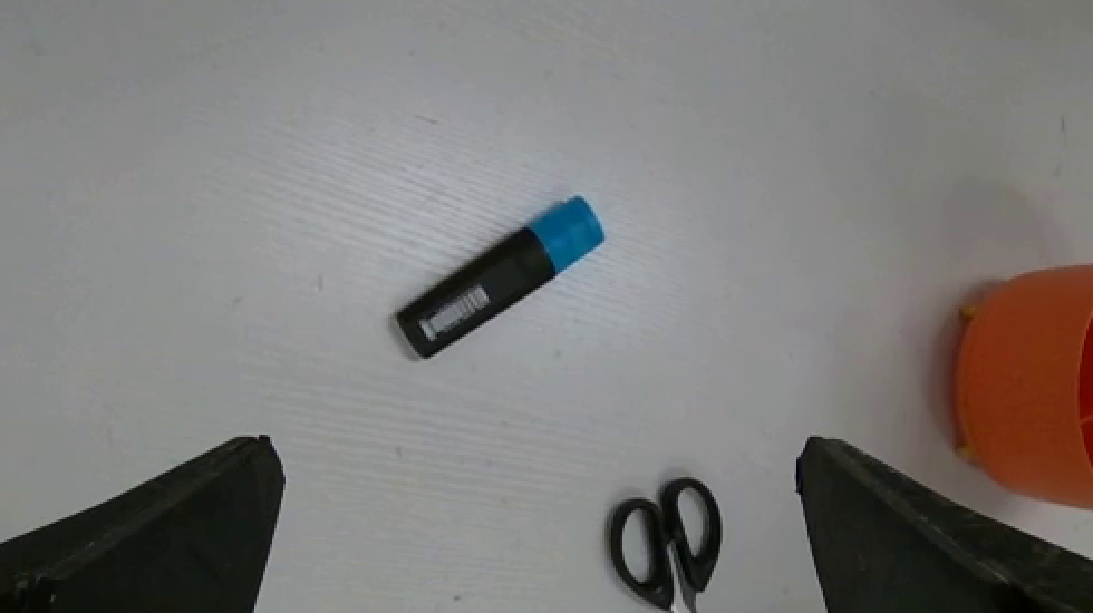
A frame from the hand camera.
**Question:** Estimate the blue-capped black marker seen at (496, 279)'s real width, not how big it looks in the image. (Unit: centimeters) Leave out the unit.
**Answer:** 2.7

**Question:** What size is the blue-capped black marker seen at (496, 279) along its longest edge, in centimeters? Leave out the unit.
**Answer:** 10.7

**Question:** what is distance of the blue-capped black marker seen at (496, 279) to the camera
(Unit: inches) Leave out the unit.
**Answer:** 15.3

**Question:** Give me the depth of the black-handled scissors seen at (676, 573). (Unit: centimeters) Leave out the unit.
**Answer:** 44.9

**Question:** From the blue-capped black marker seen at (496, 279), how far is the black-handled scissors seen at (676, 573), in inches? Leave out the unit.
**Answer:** 7.1

